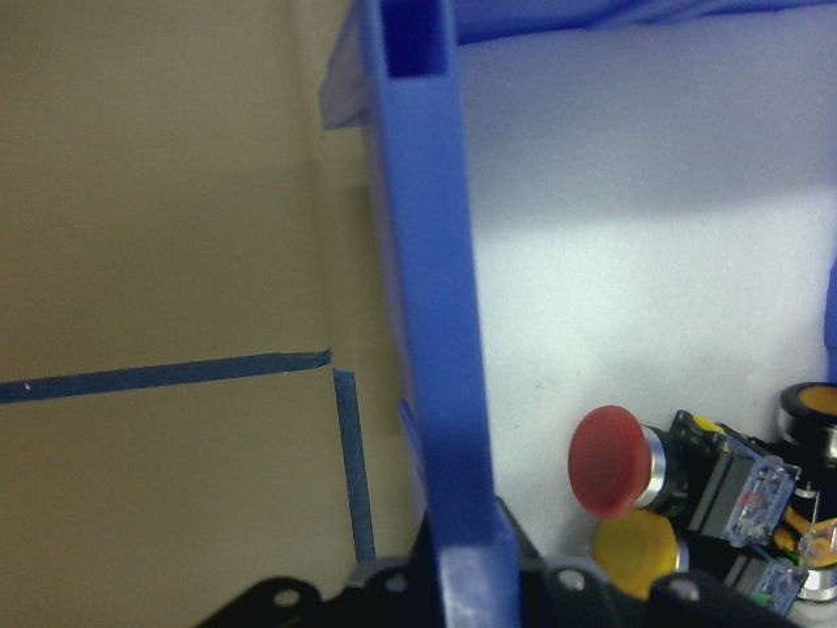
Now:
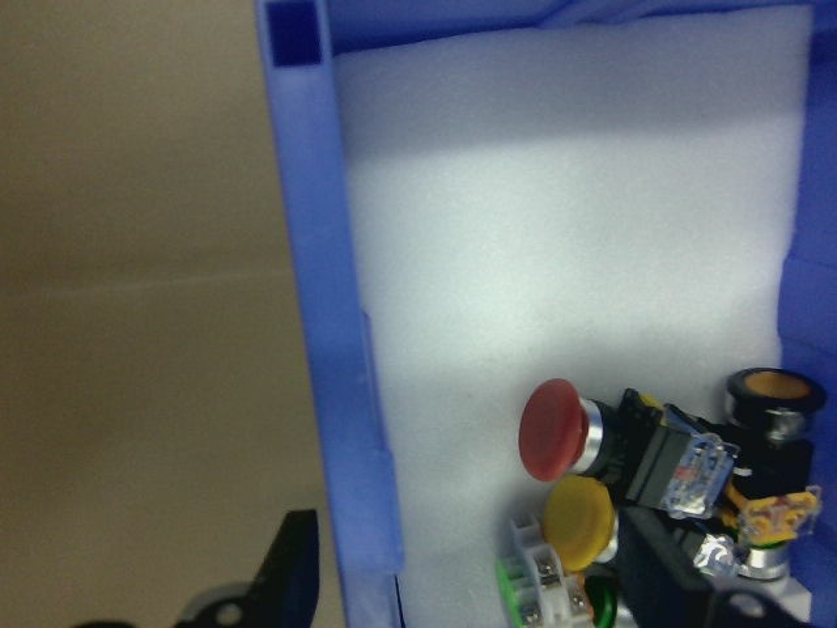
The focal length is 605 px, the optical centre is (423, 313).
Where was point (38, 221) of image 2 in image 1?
out of view
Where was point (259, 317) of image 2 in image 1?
out of view
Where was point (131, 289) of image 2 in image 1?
out of view
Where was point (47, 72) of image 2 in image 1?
out of view
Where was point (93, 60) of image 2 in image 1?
out of view
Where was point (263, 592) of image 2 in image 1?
on the gripper
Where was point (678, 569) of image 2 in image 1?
on the gripper
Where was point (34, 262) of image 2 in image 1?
out of view
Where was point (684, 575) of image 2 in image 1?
on the gripper
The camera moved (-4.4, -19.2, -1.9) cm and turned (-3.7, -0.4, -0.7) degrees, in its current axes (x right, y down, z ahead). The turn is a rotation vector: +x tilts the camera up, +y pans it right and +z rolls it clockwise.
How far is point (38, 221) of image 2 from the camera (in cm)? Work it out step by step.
Same point in image 1: out of view, so can't triangulate
Depth by eye ≈ 22.6 cm
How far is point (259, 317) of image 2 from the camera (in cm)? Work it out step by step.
Same point in image 1: out of view, so can't triangulate
Depth by eye ≈ 24.5 cm
